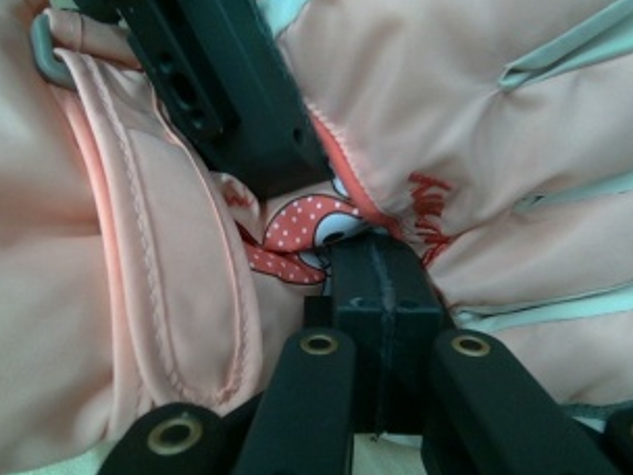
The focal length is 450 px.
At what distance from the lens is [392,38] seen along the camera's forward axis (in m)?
0.095

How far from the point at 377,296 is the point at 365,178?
0.029m

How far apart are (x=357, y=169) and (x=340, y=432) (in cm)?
5.7

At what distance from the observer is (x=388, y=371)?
76mm

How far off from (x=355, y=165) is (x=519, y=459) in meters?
0.062

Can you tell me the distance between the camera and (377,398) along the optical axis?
0.078m

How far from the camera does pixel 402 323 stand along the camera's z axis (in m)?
0.073

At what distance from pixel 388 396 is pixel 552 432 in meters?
0.031

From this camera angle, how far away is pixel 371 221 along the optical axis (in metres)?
0.098

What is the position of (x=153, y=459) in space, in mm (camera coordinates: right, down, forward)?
(-19, 25, 51)

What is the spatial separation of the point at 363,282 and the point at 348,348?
0.057ft

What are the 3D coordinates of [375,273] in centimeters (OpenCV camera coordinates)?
(1.1, 0.7, 8.5)

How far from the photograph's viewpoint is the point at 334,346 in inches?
2.69

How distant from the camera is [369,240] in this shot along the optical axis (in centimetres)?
9.9

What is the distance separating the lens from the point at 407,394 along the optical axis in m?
0.077

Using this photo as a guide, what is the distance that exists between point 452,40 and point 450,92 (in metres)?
0.011

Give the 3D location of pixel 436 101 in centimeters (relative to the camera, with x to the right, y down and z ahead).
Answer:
(2.6, -3.0, 9.9)

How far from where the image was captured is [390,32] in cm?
9.4
